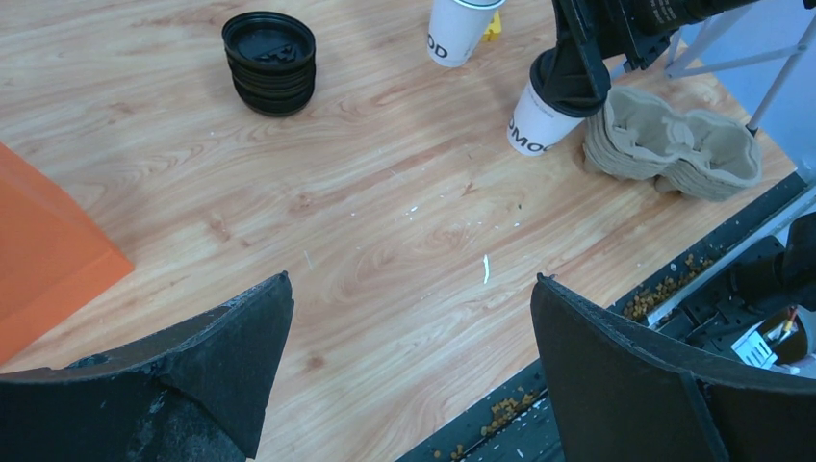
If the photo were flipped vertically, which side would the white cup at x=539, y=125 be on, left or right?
right
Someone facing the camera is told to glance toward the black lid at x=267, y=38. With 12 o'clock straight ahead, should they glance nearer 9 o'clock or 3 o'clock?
3 o'clock
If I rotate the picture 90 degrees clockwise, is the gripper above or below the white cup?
above
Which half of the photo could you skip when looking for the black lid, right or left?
right
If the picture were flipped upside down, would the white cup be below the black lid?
no
